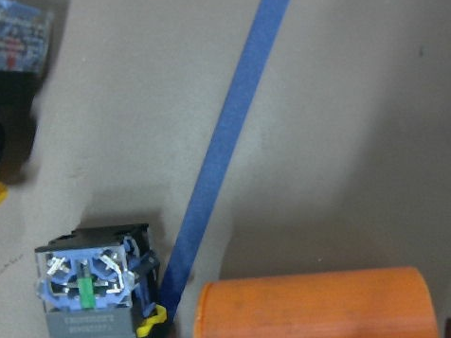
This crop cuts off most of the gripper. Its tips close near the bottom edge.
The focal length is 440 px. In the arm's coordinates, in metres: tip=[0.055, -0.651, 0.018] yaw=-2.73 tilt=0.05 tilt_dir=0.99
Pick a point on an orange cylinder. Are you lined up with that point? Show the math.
Orange cylinder: pixel (330, 334)
Where the gripper would land: (306, 330)
Error right in the picture ~ 0.008 m
Error up in the picture ~ 0.008 m
Picture right, in the arm's axes = (cos(yaw), sin(yaw)) = (cos(-2.73), sin(-2.73)) = (-0.916, -0.400)
Picture up, in the arm's axes = (-sin(yaw), cos(yaw)) = (0.400, -0.916)
Move = error right * picture right + error up * picture up = 0.008 * (-0.916, -0.400) + 0.008 * (0.400, -0.916) = (-0.004, -0.011) m
Target = tip + move = (0.055, -0.651) + (-0.004, -0.011) = (0.051, -0.662) m
Distance to move = sqrt((-0.004)**2 + (-0.011)**2) = 0.012 m
Lined up (within 0.02 m)? 0.012 < 0.02, so yes
